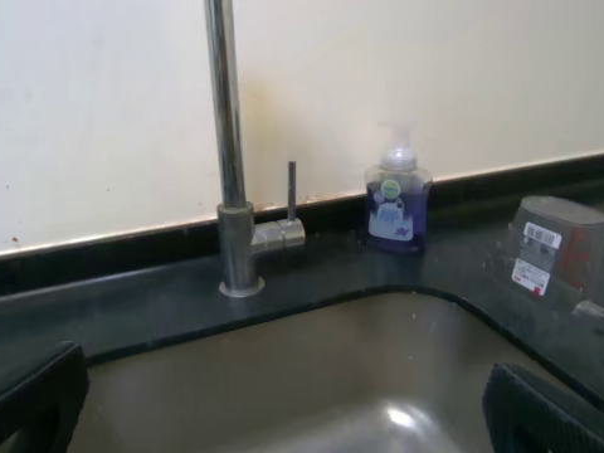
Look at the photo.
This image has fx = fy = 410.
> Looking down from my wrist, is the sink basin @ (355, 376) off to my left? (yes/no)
No.
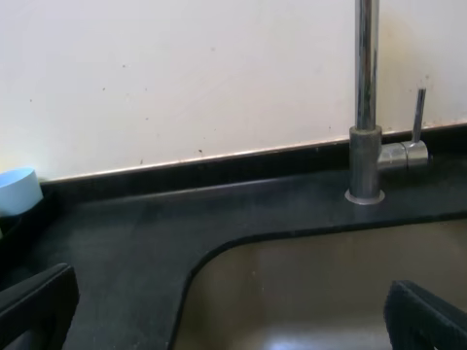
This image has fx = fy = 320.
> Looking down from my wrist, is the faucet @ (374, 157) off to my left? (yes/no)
No.
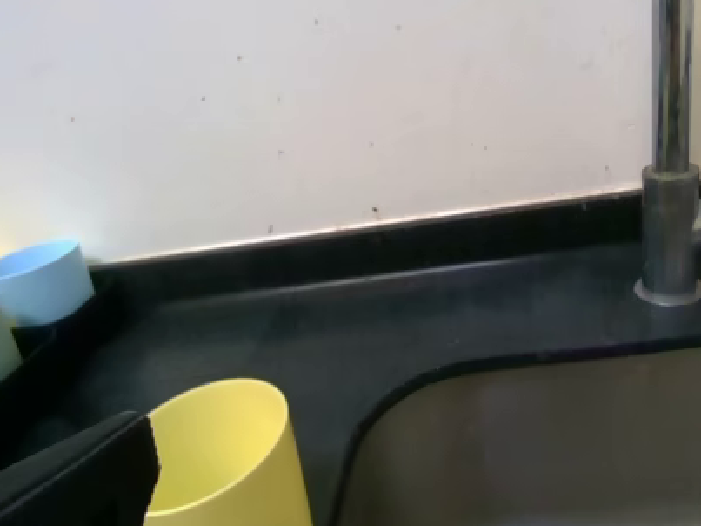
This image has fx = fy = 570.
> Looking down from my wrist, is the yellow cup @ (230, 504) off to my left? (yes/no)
Yes.
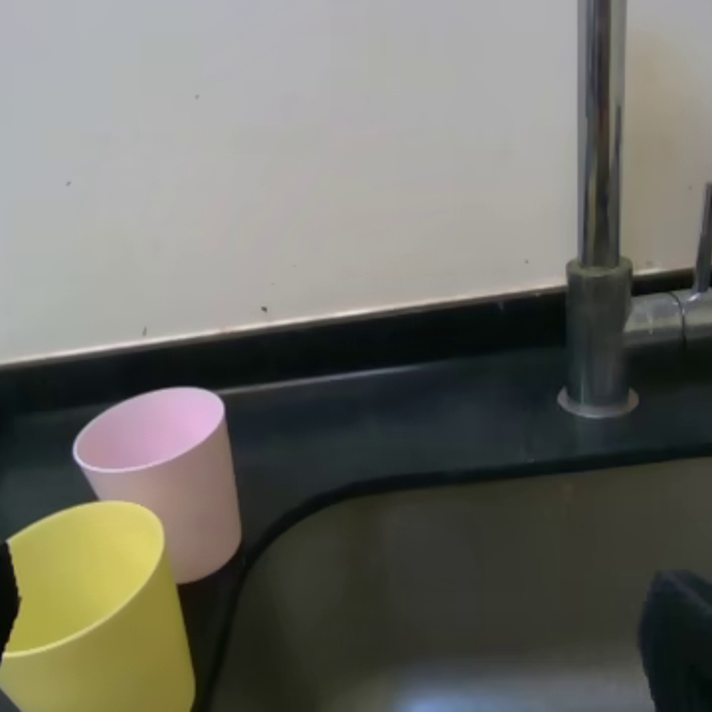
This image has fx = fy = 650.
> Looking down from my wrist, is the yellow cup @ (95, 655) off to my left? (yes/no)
Yes.
